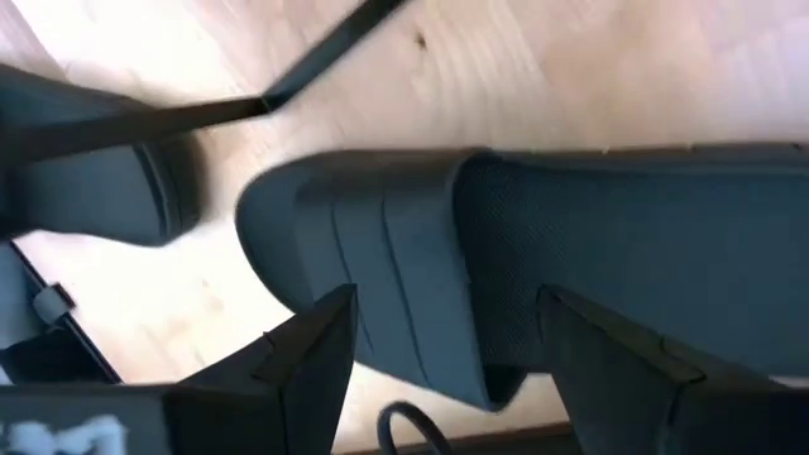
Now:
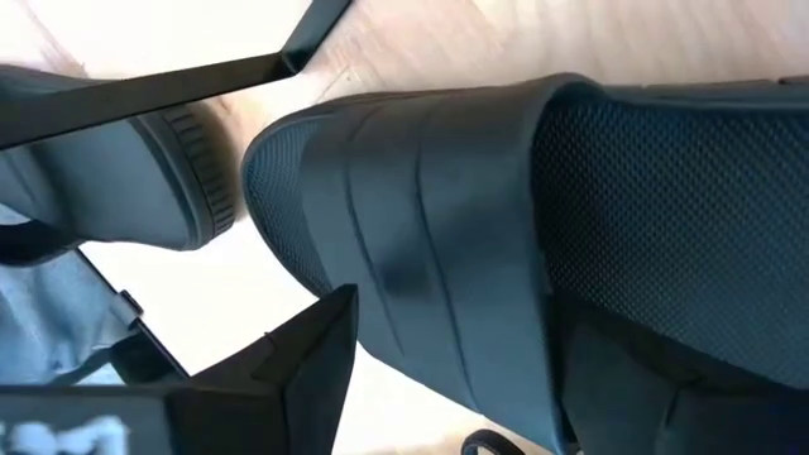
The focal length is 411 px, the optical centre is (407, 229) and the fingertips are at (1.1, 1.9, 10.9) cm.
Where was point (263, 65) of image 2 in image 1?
[247, 106]
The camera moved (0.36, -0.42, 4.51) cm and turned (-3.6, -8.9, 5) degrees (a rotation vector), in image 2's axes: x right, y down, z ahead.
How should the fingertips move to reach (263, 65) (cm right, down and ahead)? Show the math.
Match in image 1: (247, 106)
Lens distortion: small
Corrected for the turn = (247, 106) rotated by (3.6, 8.9, -5) degrees = (304, 95)
Shift in x = 304 - 263 = 41 px
Pixels from centre = 304 - 407 = -103 px
Depth = (focal length * move right - pixels from centre * move ahead) / shift = (411 * 0.36 - (-103) * 4.51) / 41 = (147.96 - (-464.53)) / 41 = 612.49 / 41 = 14.9 cm
Right of the camera = (x - centre x) * depth / focal length = (263 - 407) * 14.9 / 411 = -5.2 cm
Down from the camera = (y - centre y) * depth / focal length = (65 - 229) * 14.9 / 411 = -5.9 cm
Offset = (right, down, depth) - fingertips = (-5.2, -5.9, 14.9) - (1.1, 1.9, 10.9) = (-6.3, -7.8, 4.0) cm
Would the fingertips close on that exact spot? no
